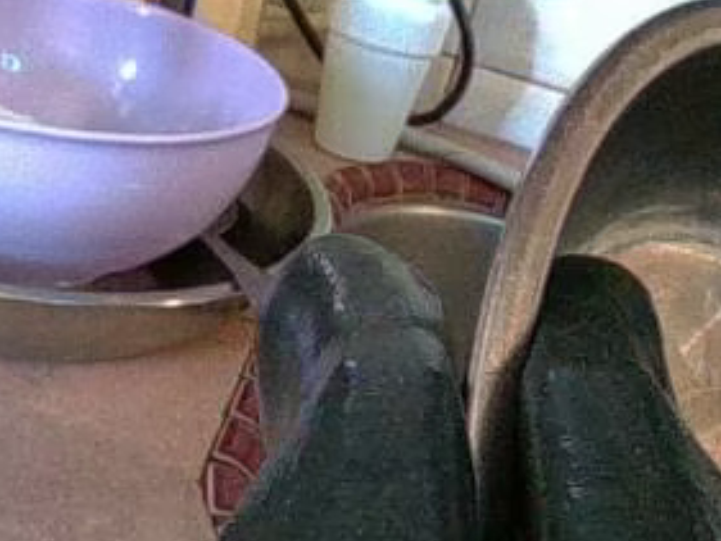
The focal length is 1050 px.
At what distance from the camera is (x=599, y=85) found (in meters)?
0.108

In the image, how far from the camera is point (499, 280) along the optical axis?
0.292ft

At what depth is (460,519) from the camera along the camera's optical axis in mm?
63

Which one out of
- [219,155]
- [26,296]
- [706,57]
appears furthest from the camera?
[219,155]

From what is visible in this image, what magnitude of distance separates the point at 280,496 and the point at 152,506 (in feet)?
0.568

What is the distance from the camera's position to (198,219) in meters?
0.284

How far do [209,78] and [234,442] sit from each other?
133 mm

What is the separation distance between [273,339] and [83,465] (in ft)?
0.494

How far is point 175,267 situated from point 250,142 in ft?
0.141

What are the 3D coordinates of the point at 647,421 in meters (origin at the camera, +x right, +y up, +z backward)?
(0.020, -0.011, -0.072)

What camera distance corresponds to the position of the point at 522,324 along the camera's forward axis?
0.087 metres

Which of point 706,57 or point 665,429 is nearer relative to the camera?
point 665,429

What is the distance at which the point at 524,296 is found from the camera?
88 millimetres

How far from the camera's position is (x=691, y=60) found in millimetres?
126

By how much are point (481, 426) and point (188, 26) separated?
292 millimetres

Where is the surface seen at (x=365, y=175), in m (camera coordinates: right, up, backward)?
(0.002, 0.041, -0.455)

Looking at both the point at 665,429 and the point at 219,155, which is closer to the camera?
the point at 665,429

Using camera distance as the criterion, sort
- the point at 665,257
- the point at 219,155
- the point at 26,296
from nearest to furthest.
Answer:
the point at 665,257 → the point at 26,296 → the point at 219,155

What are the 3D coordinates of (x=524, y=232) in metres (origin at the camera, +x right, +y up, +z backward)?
(0.015, 0.003, -0.091)

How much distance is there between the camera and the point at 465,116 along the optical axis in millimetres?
548

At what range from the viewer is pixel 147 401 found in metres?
0.263

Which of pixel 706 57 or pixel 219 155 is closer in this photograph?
pixel 706 57

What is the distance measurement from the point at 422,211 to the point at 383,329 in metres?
0.388
